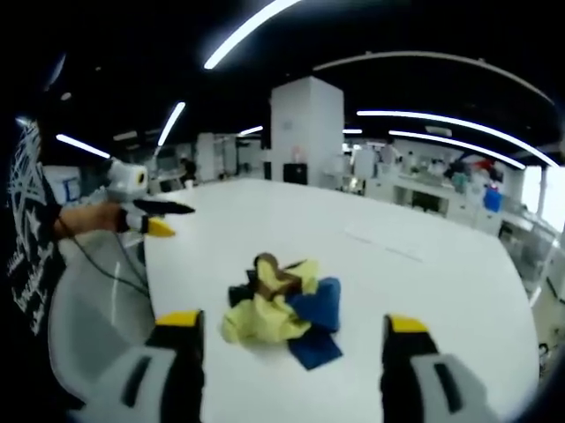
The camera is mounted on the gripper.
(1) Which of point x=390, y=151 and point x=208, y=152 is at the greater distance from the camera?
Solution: point x=208, y=152
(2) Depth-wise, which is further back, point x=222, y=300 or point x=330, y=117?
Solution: point x=330, y=117
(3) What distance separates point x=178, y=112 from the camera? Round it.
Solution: about 313 cm
